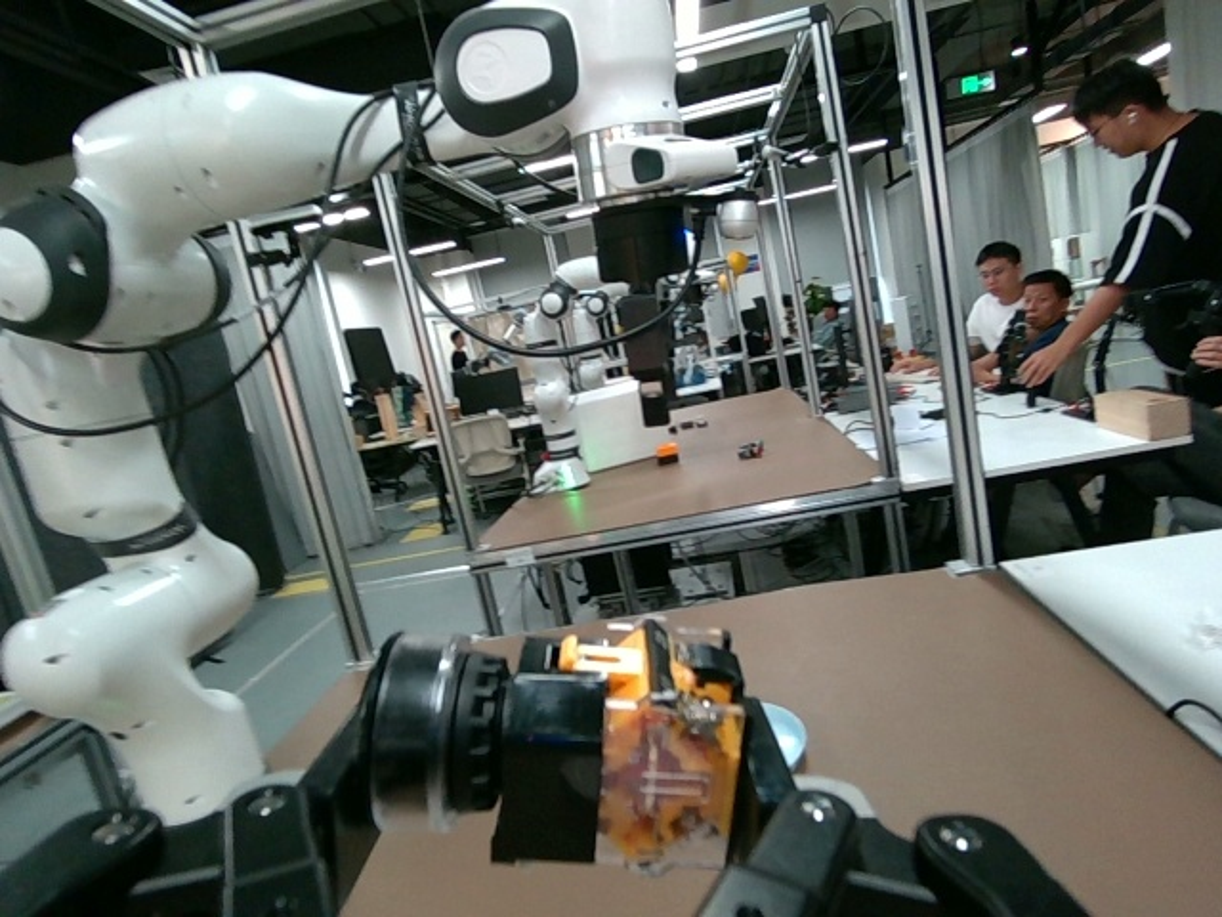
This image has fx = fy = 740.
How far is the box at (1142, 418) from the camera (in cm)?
191.2
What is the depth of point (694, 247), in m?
0.57
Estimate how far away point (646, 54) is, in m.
0.53
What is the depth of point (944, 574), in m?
1.29
